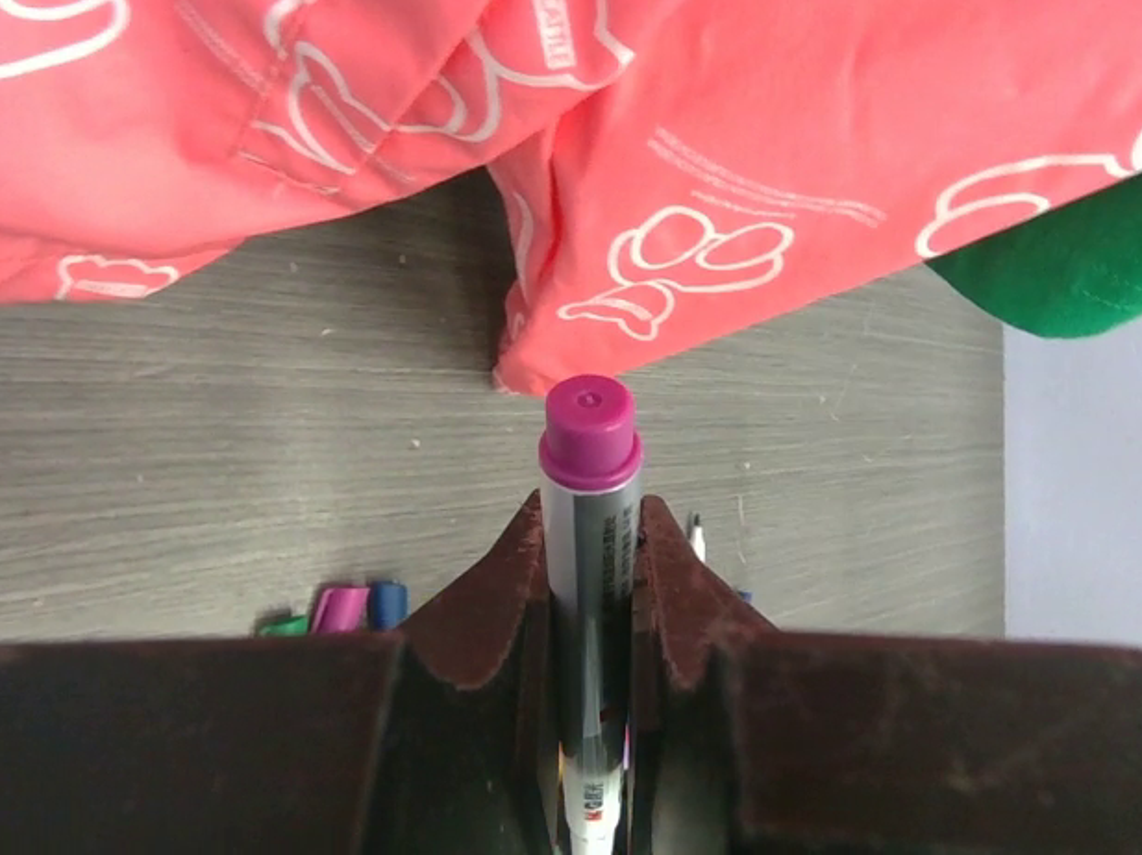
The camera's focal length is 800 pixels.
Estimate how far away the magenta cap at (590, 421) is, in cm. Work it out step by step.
True size ~ 1.3 cm
Edge pixels: (590, 376), (590, 491)
Apparent size = 491 - 376 = 115 px
Depth = focal length * true size / apparent size = 800 * 1.3 / 115 = 9.0 cm
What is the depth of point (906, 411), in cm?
57.7
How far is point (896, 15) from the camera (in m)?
0.118
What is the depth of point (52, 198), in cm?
15.4
